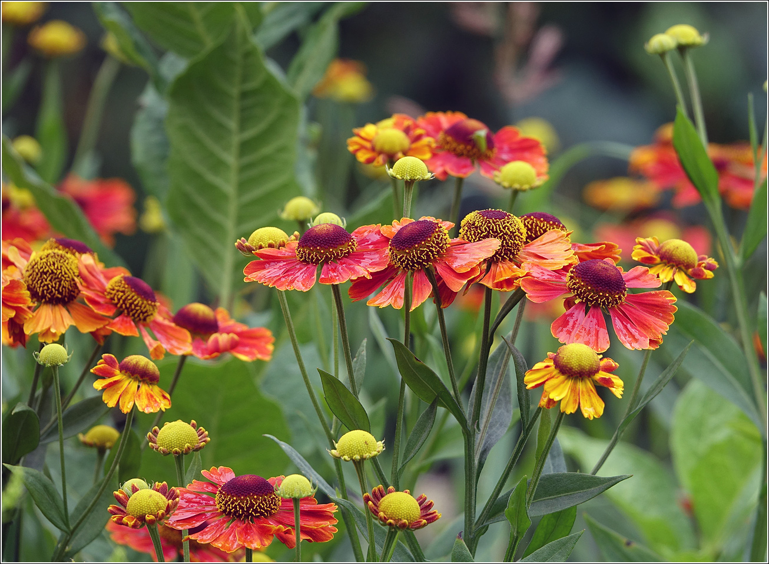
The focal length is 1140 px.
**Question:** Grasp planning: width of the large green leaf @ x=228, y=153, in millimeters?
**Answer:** 65 millimeters or so.

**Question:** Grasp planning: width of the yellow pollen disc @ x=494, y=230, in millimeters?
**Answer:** 23 millimeters or so.

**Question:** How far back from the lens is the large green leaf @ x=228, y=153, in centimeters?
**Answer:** Looks like 61.3 centimeters.

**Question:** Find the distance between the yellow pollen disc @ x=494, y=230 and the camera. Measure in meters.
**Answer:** Looks like 0.383 meters.

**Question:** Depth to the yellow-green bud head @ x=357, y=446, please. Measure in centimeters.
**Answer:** Somewhere near 35.4 centimeters.

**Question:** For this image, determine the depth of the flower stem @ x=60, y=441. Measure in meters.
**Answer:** It's roughly 0.390 meters from the lens.

